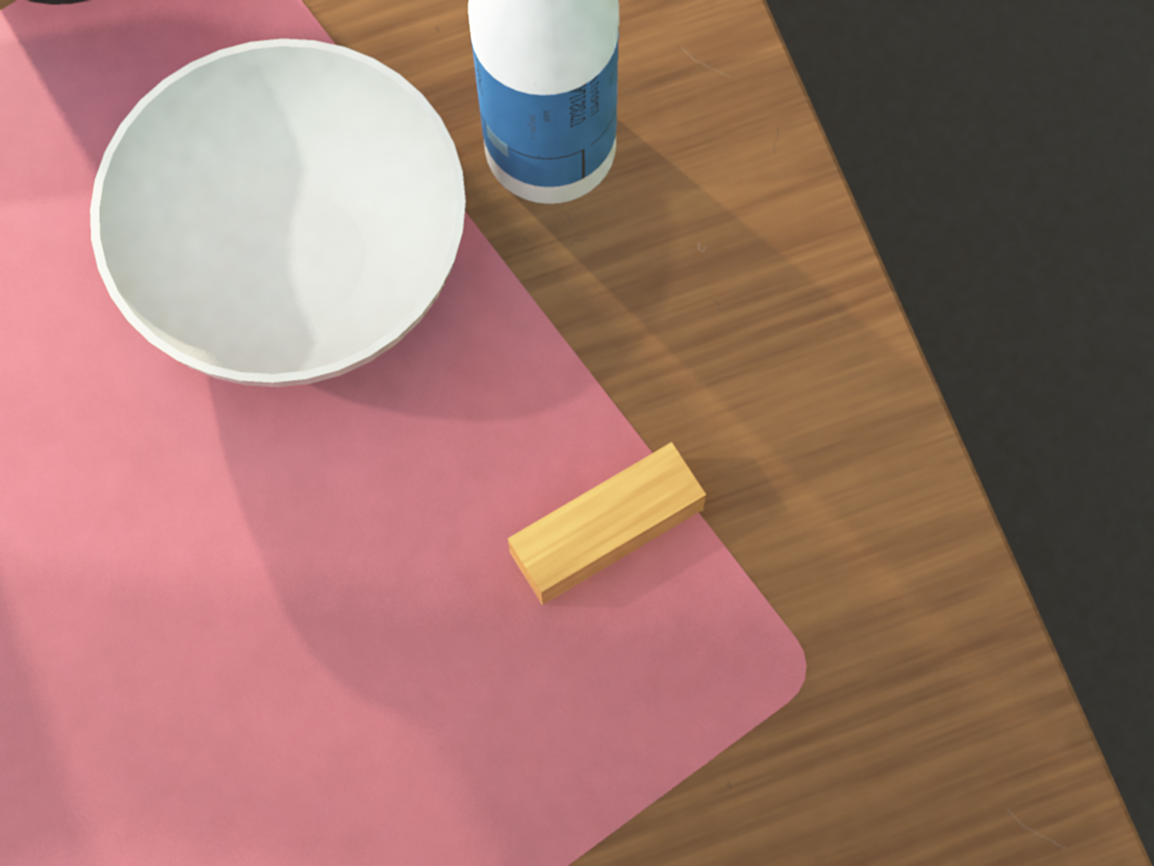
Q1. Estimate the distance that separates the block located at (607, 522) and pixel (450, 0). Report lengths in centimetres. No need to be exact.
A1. ~23 cm

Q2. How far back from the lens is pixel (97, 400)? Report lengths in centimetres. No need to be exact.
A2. ~75 cm

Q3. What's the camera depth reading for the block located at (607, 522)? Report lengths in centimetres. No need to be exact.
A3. ~71 cm

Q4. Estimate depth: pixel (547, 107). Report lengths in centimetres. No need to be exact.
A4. ~69 cm

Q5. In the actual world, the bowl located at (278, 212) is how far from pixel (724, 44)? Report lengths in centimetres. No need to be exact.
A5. ~19 cm

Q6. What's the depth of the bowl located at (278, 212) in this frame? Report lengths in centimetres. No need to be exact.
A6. ~77 cm

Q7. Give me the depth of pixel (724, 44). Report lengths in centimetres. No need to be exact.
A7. ~79 cm

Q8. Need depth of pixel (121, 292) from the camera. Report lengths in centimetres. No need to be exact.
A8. ~71 cm

